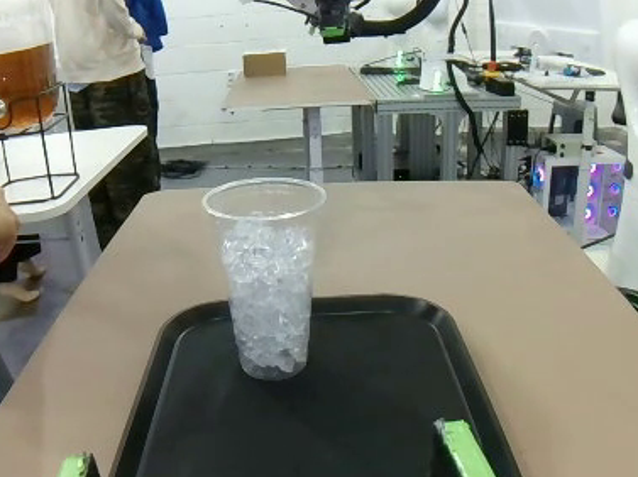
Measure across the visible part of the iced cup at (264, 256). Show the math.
Physical size ≈ 16.0 cm
Opposite edges: (264, 180), (264, 379)
Apparent size = 379 − 180 = 199 px
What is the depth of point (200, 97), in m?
4.159
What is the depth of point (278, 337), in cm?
47.1
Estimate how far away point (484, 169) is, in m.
2.728
